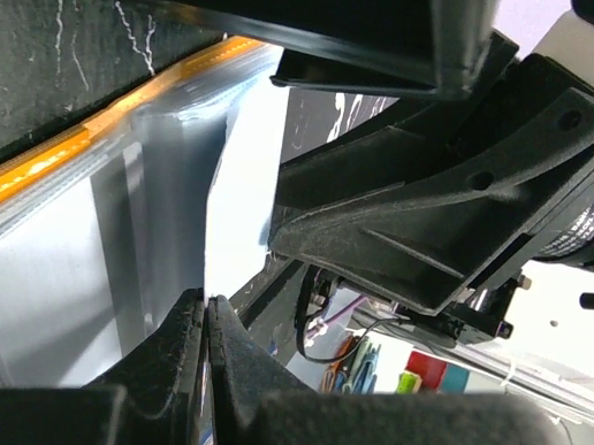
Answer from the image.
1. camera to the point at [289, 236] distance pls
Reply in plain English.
I'd say 0.204 m.
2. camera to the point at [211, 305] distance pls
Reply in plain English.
I'd say 0.128 m.
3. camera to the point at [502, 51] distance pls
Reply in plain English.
I'd say 0.225 m.
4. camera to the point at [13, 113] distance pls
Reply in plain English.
I'd say 0.095 m.
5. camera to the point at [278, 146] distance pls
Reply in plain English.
I'd say 0.191 m.
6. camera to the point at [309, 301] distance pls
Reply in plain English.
I'd say 0.432 m.
